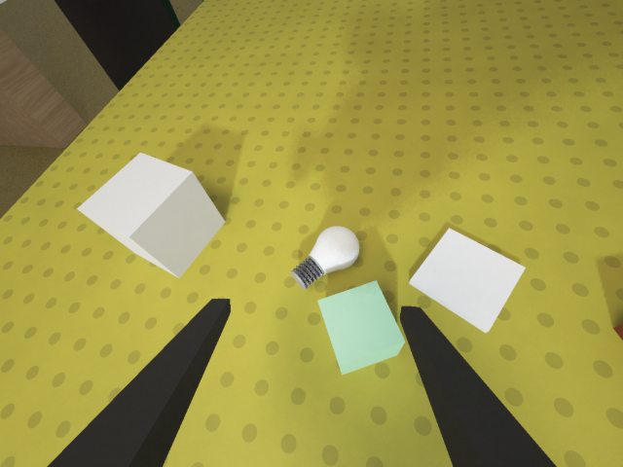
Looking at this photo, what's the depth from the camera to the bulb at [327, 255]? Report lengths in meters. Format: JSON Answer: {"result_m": 0.192}
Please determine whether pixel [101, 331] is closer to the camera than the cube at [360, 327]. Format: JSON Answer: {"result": false}
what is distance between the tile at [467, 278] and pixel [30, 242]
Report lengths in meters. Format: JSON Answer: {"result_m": 0.371}
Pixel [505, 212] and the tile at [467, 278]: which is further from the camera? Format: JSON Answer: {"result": "pixel [505, 212]"}
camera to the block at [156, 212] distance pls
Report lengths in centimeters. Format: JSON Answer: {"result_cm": 18.8}
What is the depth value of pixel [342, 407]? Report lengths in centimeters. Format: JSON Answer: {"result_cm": 16.6}
